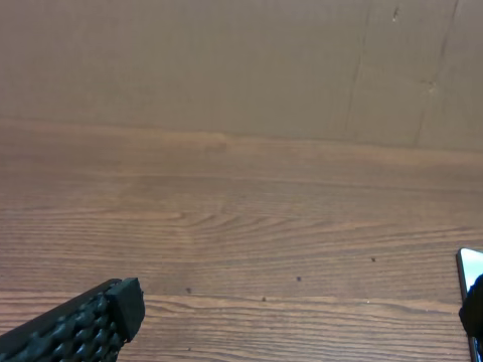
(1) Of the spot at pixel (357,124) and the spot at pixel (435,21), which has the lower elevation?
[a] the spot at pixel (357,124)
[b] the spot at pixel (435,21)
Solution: a
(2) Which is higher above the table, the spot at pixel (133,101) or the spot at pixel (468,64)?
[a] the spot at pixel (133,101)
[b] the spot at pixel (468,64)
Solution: b
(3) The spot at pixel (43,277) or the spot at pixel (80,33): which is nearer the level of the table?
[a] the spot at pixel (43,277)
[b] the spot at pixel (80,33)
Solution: a
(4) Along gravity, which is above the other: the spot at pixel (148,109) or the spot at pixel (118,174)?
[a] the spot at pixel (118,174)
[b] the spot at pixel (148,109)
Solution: b
